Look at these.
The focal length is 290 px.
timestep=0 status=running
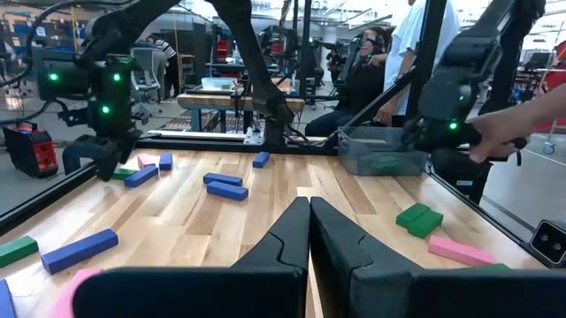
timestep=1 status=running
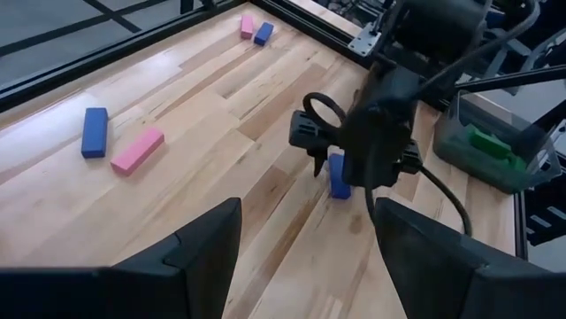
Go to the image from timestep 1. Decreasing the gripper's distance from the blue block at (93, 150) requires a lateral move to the left.
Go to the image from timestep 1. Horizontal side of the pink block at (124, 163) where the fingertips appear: right
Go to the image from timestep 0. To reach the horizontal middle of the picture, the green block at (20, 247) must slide right.
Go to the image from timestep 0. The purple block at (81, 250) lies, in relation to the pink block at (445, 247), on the left side of it in the image.
